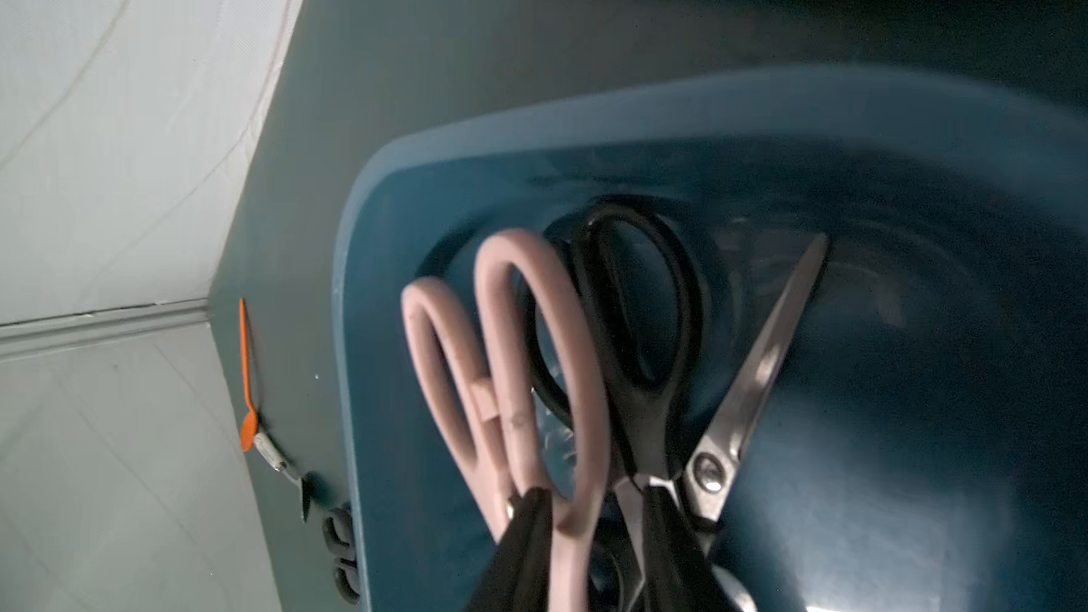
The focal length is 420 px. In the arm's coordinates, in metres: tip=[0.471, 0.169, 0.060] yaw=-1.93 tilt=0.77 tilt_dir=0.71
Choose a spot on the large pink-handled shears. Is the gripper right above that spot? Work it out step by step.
Large pink-handled shears: pixel (493, 406)
Spot straight below the gripper: (599, 504)
Offset right in the image ≈ -0.029 m
Offset up in the image ≈ 0.018 m
Image right, in the arm's axes = (cos(yaw), sin(yaw)) = (cos(-1.93), sin(-1.93)) = (-0.352, -0.936)
Image up, in the arm's axes = (-sin(yaw), cos(yaw)) = (0.936, -0.352)
Move = offset right · image right + offset up · image up = -0.029 · (-0.352, -0.936) + 0.018 · (0.936, -0.352) = (0.027, 0.021) m
Target = tip + move = (0.471, 0.169) + (0.027, 0.021) = (0.498, 0.190) m
Length of the move = √(0.027² + 0.021²) = 0.034 m
Lined up (within 0.02 m)? 0.034 ≥ 0.02, so no
